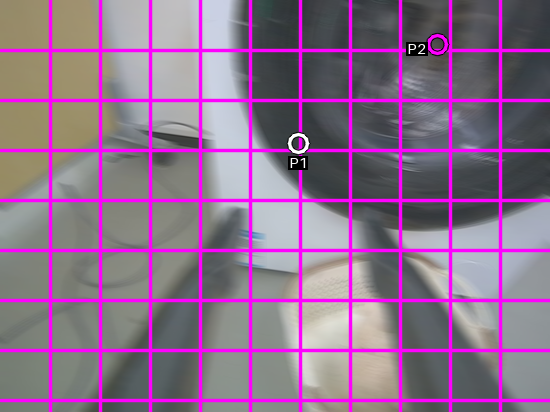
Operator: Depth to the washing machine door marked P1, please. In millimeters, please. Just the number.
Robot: 404
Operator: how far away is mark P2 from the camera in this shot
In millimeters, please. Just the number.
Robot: 358
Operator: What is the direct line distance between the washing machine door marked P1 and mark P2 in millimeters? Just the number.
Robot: 241
